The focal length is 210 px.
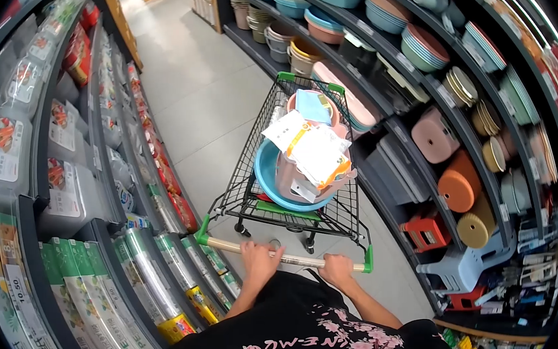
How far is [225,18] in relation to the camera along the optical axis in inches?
73.39

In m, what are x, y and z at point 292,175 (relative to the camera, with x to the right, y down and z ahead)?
(0.045, 0.005, 0.704)

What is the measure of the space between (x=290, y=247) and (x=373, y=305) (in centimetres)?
108.9

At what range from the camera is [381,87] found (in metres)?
1.027

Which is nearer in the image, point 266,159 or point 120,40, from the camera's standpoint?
point 266,159

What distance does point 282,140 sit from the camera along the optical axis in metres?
0.702

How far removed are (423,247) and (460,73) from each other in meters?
1.227

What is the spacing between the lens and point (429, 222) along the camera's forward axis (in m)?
1.118

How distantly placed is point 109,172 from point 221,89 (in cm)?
167.8

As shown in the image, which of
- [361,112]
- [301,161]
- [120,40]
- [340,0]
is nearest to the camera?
[301,161]

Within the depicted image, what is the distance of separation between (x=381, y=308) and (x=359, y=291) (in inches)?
3.24

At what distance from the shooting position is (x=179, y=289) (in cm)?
52.6

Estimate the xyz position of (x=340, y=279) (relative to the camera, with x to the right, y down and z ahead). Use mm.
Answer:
(166, 281, 486)

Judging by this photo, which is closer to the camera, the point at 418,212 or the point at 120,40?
the point at 418,212

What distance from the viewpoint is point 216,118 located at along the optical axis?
185.7 centimetres

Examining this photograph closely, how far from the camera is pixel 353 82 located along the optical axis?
109.8 centimetres

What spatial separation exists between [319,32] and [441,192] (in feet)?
3.896

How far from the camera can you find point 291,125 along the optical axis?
2.343 feet

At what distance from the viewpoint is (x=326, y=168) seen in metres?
0.655

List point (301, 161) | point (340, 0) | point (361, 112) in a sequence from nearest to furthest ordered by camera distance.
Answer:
point (301, 161)
point (340, 0)
point (361, 112)

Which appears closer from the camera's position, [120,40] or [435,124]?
[435,124]

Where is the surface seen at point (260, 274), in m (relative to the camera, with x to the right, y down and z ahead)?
(-0.045, 0.238, 0.452)

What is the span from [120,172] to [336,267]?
83.7 centimetres
